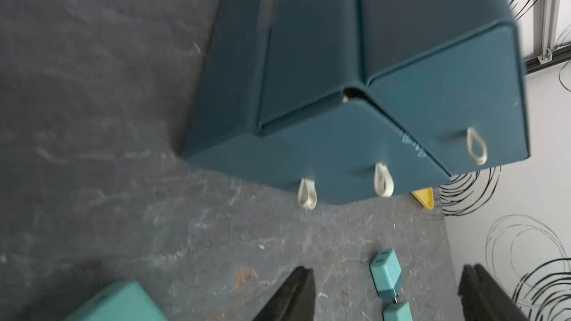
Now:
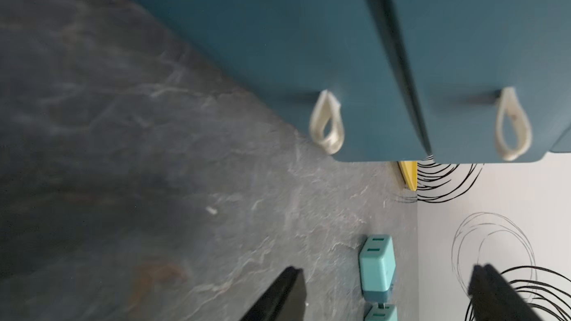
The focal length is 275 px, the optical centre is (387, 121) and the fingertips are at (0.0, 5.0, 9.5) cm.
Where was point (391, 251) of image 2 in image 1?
[395, 260]
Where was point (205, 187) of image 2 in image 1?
[257, 236]
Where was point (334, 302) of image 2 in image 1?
[349, 297]
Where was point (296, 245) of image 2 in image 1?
[313, 261]
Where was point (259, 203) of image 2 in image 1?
[285, 240]
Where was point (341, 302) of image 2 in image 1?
[357, 298]
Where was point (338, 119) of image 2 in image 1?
[312, 190]
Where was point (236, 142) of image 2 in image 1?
[268, 212]
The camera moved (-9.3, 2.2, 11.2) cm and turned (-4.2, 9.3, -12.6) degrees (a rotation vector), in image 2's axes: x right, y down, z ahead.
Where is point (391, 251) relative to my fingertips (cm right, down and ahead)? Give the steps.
Match in image 1: (395, 260)
Lens distortion: small
Corrected for the turn = (395, 260) rotated by (4.2, -9.3, 12.6) degrees = (323, 231)
Shift in x = 323 − 391 = -68 px
Pixels from centre = 323 − 387 = -64 px
Depth = (focal length × move right − pixels from centre × move ahead) / shift = (275 × (-9.3) − (-64) × 11.2) / (-68) = (-2557.5 − (-716.8)) / (-68) = -1840.7 / (-68) = 27.1 cm
Right of the camera ≈ 0.4 cm
Down from the camera ≈ 12.0 cm
Offset = (right, down, depth) − fingertips = (0.4, 12.0, 27.1) − (0.0, 5.0, 9.5) = (0.4, 7.0, 17.6) cm
If I closed now, would that point be between the fingertips? no
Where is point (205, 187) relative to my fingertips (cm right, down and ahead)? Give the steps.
Match in image 1: (257, 236)
Lens distortion: small, but non-square pixels can throw off triangulation
Depth by eye ≈ 10.3 cm
Right of the camera ≈ -6.8 cm
Down from the camera ≈ 2.3 cm
Offset = (right, down, depth) − fingertips = (-6.8, 2.3, 10.3) − (0.0, 5.0, 9.5) = (-6.8, -2.7, 0.8) cm
If I closed now, would that point be between the fingertips? no
